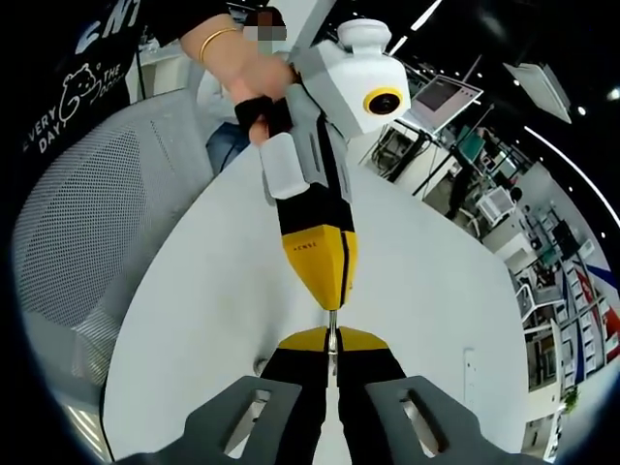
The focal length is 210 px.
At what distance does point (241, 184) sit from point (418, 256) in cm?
38.2

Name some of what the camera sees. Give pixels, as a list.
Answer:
- cotter pin [332,324]

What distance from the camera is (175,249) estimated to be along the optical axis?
21.6 cm

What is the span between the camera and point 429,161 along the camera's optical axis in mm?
1773

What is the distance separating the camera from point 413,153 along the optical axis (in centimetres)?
76.2

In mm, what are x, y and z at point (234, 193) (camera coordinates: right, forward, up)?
(-145, 310, 71)

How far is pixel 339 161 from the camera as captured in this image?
0.15m

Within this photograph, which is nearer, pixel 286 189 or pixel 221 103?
pixel 286 189

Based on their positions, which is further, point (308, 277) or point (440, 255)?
point (440, 255)

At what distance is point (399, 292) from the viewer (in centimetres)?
33.0

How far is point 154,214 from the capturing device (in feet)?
0.73

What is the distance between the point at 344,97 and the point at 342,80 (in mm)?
14

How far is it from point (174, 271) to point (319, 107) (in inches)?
9.30

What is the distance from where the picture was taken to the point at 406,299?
1.068 feet

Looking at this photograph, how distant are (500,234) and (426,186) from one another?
1.83m

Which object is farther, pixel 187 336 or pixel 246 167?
pixel 246 167

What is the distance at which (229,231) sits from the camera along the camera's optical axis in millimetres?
267

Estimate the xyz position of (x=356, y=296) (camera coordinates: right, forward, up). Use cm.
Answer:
(4.9, 29.1, -8.8)
